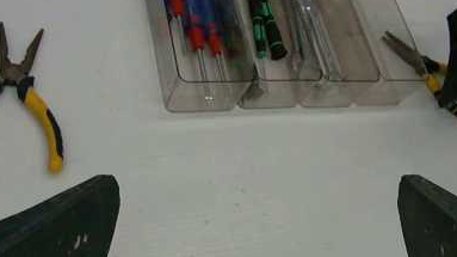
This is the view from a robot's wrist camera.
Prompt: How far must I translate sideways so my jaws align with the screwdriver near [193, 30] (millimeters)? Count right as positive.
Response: -81

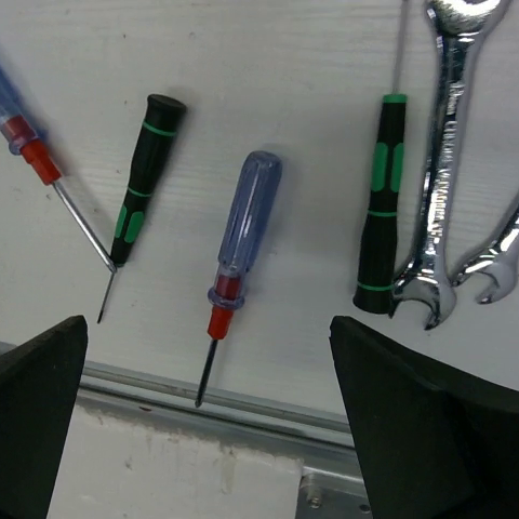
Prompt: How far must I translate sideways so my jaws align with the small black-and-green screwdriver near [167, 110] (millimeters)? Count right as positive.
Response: -18

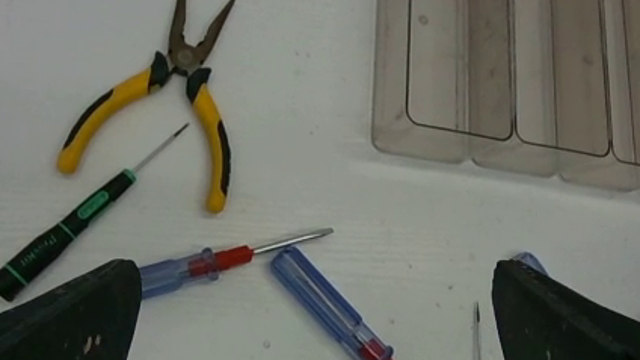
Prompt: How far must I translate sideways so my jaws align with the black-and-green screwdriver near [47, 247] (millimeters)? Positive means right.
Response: -153

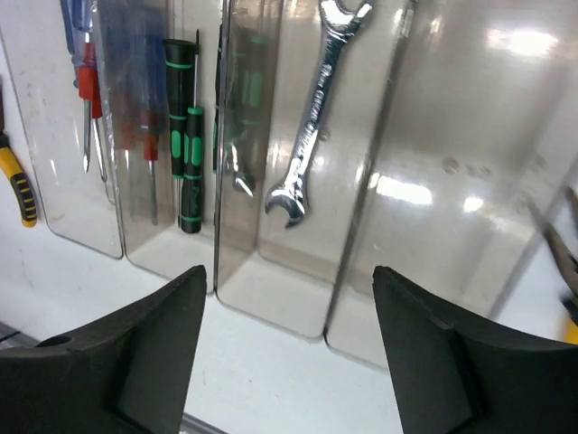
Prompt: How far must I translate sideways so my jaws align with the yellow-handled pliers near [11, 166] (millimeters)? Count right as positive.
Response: -276

